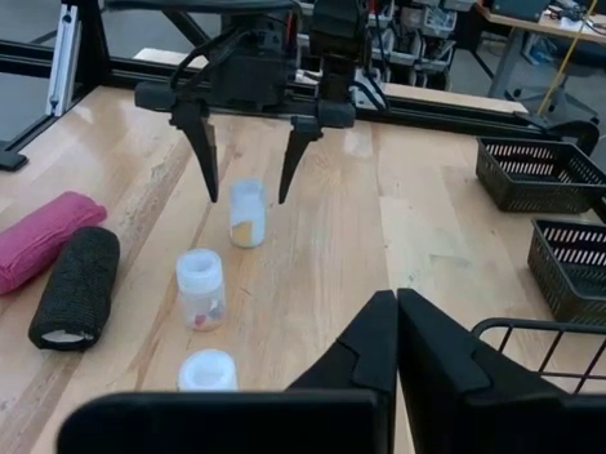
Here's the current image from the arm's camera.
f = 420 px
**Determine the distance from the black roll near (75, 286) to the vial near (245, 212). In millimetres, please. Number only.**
144

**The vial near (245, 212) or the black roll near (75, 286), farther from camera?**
vial

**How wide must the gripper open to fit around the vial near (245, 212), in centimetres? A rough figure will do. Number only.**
3

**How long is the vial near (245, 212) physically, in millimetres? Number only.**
65

